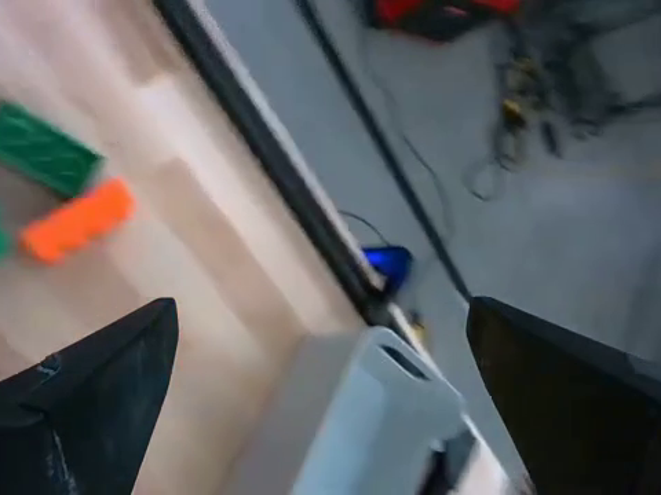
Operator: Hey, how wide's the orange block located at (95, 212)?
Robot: Around 1.0 in
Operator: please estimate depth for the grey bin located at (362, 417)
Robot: Around 16.1 in
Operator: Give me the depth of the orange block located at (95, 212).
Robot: Around 10.5 in
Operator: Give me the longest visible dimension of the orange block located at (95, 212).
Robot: Around 2.5 in
